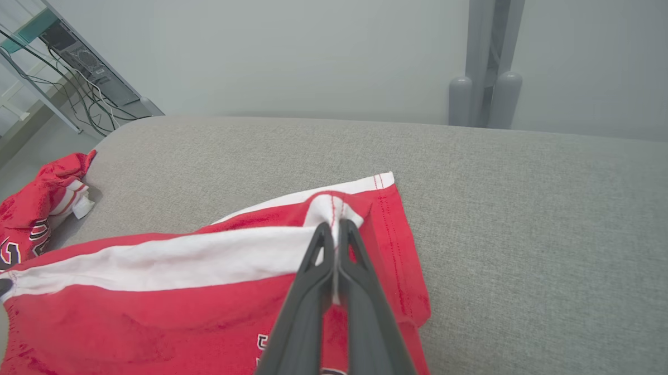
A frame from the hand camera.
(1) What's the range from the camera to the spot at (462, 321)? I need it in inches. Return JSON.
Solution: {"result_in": 6.4}
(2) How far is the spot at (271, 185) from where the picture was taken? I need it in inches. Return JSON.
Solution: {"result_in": 11.2}
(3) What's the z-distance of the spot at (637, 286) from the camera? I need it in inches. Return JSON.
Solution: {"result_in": 5.9}
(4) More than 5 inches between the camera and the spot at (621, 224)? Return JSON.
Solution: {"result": true}
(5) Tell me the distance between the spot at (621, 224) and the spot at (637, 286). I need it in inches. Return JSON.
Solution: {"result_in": 1.7}
